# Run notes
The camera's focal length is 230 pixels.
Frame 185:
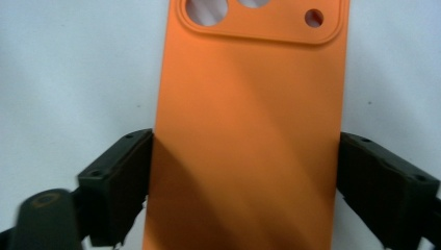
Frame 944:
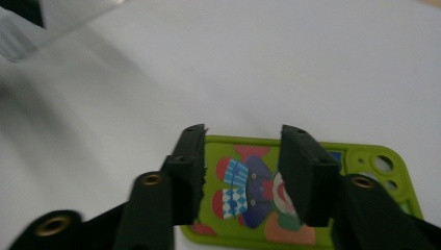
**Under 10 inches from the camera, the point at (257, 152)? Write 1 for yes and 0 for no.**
1

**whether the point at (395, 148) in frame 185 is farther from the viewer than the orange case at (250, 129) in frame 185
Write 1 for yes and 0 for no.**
1

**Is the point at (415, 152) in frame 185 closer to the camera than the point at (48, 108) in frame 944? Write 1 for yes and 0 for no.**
1

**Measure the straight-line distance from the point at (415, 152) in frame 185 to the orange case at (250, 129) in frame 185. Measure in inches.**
3.2

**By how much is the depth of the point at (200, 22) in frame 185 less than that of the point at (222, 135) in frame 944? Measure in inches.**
3.9

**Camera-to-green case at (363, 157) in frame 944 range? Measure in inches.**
6.2

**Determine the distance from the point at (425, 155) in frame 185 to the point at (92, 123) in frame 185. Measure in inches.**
6.0

